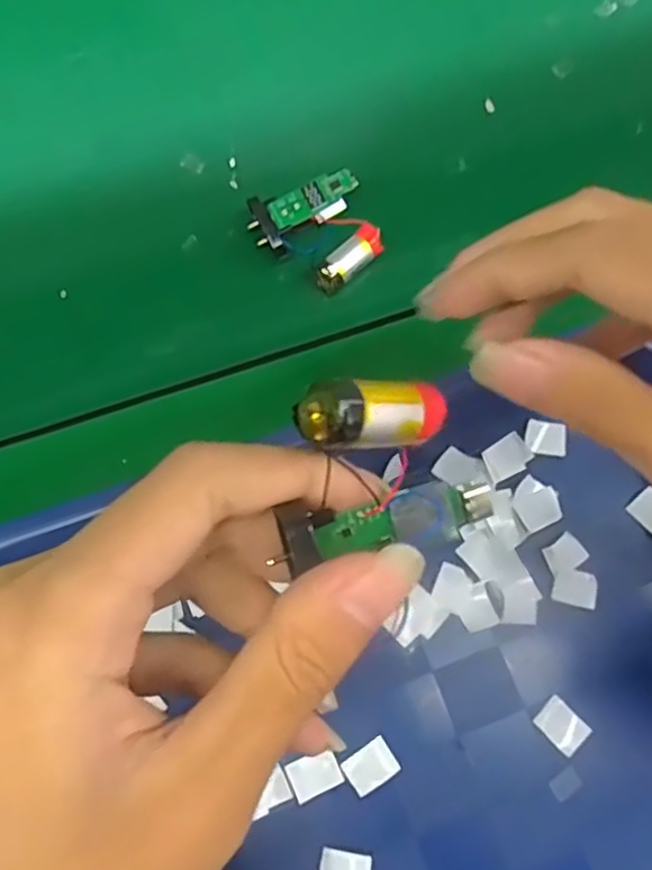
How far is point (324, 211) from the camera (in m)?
0.335
